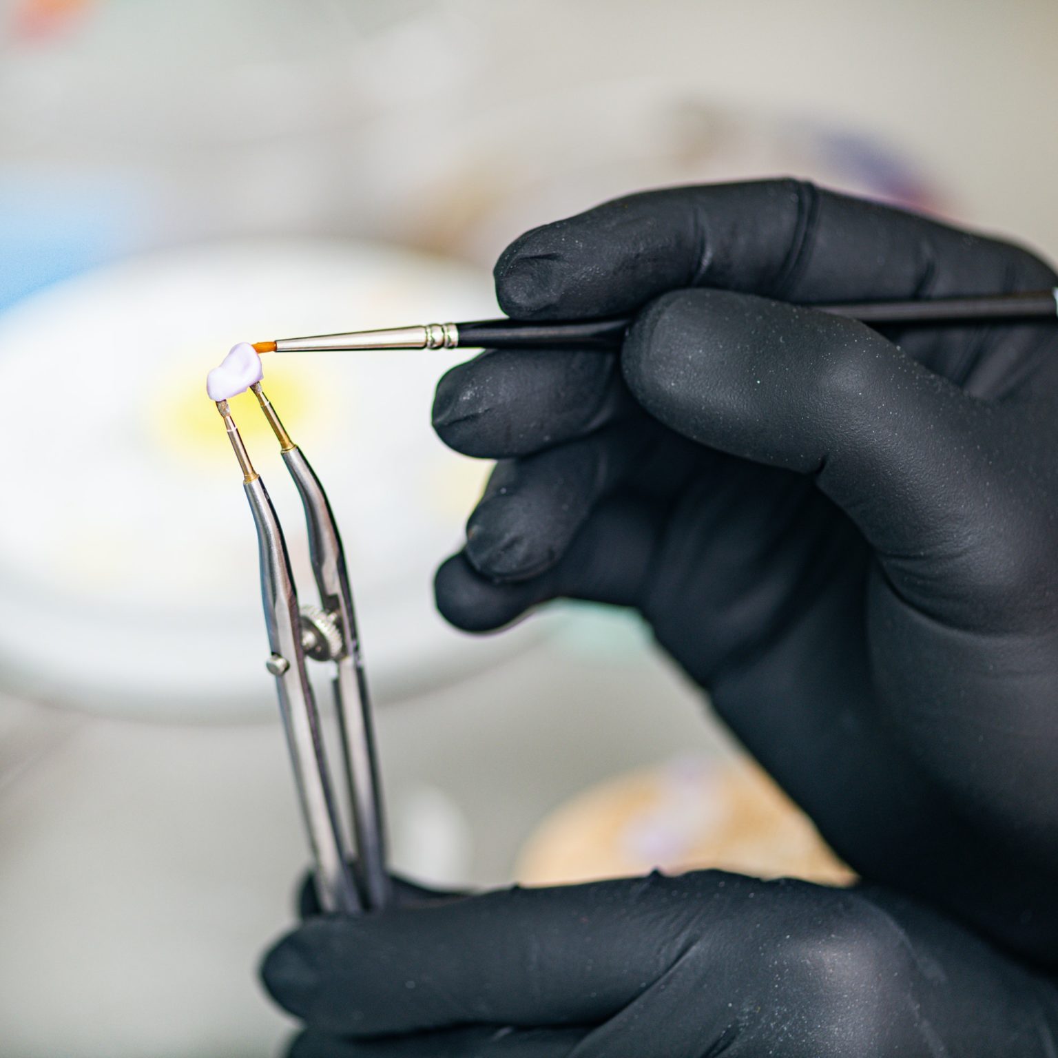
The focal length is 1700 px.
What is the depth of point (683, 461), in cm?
30.6
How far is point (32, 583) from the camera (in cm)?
36.1
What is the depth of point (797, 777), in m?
0.315
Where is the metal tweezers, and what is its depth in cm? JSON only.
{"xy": [297, 691], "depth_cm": 25.8}
